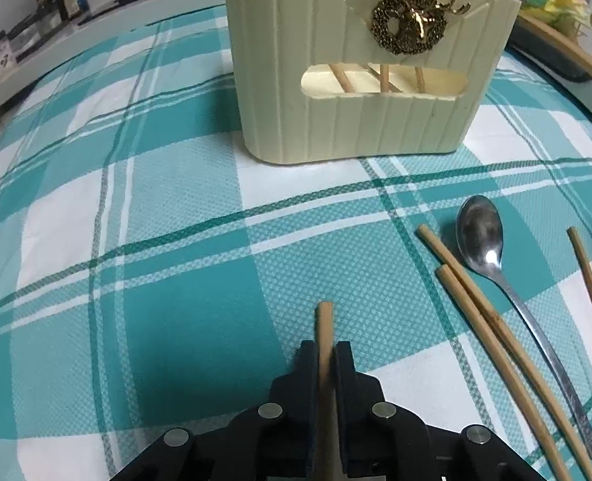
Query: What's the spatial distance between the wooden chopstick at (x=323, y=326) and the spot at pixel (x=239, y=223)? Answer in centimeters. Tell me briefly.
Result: From the wooden chopstick at (x=323, y=326) to the spot at pixel (x=239, y=223) it is 7.0 cm.
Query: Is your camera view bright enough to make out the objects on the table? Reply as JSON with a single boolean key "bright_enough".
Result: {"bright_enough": true}
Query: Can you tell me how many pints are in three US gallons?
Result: There are 24 US pints in three US gallons.
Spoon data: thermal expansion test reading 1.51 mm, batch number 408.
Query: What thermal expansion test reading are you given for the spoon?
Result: The spoon's thermal expansion test reading is 1.51 mm.
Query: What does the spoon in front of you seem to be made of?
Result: Shiny metal
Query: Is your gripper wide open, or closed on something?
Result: Closed on a thin stick
